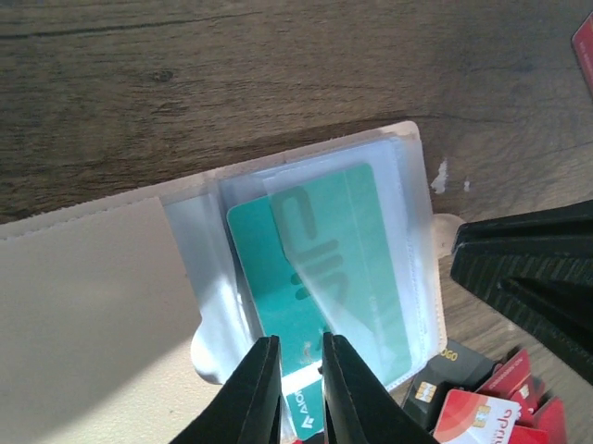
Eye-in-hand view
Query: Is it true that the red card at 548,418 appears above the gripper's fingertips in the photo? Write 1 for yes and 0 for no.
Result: 0
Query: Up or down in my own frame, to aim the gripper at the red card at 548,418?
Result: down
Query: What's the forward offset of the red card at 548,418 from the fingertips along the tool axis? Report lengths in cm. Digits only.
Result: 7.5
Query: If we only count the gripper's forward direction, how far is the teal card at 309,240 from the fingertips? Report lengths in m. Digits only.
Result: 0.033
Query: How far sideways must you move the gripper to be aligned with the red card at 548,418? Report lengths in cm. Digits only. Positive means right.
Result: 14.8
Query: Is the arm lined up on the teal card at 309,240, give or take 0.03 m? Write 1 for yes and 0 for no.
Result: 1
